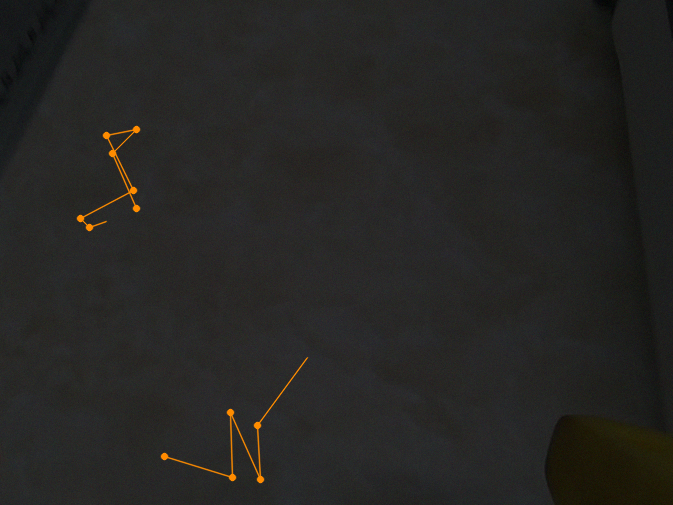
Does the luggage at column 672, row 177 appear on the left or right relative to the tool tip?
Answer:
right
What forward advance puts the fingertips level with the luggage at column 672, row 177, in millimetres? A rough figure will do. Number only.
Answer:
157
